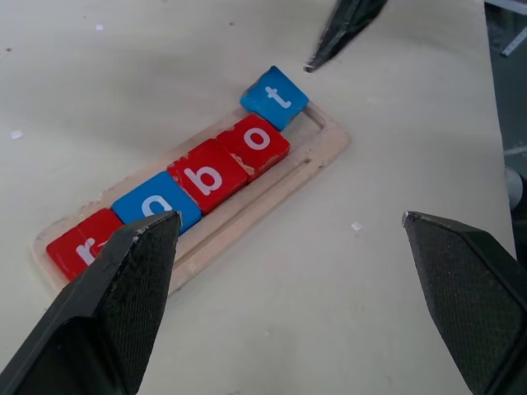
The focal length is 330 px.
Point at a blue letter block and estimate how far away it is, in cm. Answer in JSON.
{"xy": [273, 98], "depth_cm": 19.0}
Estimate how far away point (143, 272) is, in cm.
7.4
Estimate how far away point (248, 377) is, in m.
0.14
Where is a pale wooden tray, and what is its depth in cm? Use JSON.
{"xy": [317, 140], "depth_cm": 19.9}
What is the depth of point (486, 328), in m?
0.07
